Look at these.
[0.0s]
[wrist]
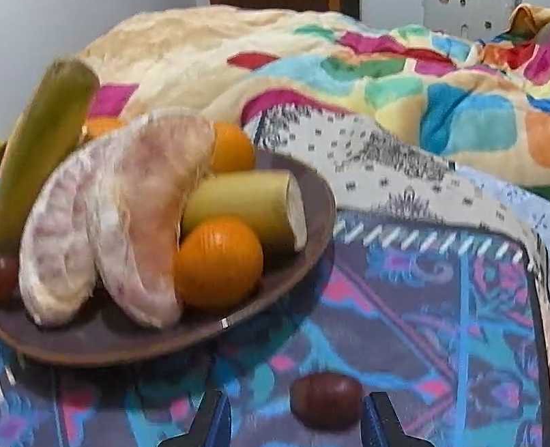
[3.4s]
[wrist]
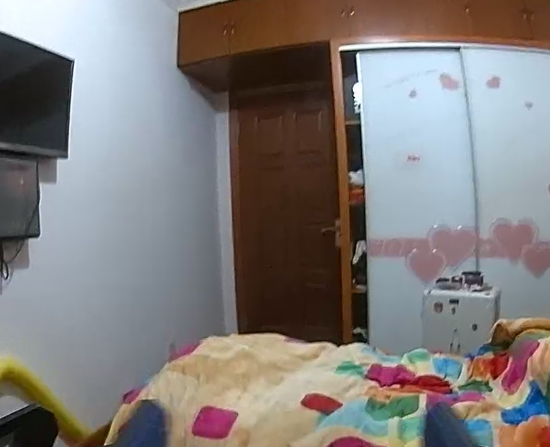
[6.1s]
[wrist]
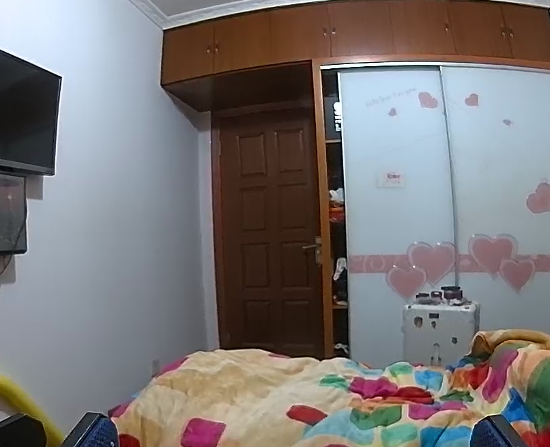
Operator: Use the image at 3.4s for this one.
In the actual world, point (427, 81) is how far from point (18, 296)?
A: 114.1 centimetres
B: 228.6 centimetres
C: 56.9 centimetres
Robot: B: 228.6 centimetres
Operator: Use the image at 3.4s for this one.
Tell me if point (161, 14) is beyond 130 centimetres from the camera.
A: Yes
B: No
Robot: A: Yes
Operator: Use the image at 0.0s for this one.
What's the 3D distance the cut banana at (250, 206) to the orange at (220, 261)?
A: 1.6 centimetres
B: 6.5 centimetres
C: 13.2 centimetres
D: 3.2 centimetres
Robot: D: 3.2 centimetres
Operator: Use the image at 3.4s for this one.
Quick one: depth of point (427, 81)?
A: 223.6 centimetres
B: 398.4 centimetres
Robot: A: 223.6 centimetres
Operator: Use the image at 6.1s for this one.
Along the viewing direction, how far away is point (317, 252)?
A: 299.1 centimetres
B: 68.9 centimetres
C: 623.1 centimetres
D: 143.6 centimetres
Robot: A: 299.1 centimetres
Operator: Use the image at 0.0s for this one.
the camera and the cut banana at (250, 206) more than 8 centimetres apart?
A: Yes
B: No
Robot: A: Yes
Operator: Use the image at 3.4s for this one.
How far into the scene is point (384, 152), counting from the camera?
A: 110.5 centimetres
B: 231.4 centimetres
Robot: B: 231.4 centimetres
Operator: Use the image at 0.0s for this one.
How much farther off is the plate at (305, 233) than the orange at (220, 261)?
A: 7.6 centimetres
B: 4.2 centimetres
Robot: B: 4.2 centimetres
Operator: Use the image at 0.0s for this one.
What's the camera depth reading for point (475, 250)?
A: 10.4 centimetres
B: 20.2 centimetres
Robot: B: 20.2 centimetres
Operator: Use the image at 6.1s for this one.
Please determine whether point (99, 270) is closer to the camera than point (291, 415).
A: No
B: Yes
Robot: A: No
